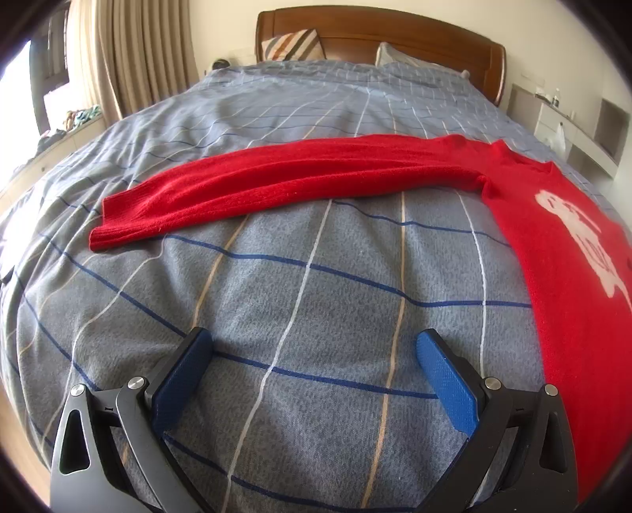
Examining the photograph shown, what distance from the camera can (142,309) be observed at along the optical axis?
0.092 meters

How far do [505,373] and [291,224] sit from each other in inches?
5.15

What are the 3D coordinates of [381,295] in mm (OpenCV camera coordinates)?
(30, 15, 103)

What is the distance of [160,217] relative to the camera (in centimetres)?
13.3

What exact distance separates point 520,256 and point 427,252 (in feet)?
0.225

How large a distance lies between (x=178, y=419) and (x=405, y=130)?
358 millimetres

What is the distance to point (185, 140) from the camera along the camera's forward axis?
0.815 ft

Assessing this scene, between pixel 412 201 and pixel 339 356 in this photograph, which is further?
pixel 412 201

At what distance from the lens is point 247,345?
8.8cm

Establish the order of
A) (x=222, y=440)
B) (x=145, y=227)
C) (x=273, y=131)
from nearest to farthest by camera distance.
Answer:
(x=222, y=440) < (x=145, y=227) < (x=273, y=131)

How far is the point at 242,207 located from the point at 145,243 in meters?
0.068

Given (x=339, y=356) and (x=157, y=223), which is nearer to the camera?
(x=339, y=356)

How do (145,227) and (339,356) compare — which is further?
(145,227)

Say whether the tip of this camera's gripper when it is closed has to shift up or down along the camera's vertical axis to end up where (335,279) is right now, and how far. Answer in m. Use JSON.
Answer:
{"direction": "up", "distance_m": 0.027}

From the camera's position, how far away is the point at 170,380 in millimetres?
64

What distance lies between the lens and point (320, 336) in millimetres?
90

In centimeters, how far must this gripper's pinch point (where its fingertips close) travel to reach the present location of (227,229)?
7.1

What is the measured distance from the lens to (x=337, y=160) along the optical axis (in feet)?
0.534

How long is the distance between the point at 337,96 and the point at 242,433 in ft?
1.910

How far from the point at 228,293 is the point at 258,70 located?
1.079 metres

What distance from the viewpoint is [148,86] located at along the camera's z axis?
1.135 m

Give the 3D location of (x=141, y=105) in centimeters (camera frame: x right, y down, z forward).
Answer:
(-123.2, -111.6, 115.5)

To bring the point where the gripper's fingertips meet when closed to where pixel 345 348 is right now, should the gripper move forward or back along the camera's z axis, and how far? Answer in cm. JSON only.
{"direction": "back", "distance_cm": 4.4}

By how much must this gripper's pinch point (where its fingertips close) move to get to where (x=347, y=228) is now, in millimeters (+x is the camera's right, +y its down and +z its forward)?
(19, -53, 0)

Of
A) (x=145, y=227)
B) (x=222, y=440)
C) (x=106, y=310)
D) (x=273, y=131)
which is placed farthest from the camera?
(x=273, y=131)

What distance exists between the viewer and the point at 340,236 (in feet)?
0.414

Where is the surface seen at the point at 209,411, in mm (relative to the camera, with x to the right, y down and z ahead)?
(-37, 54, 70)
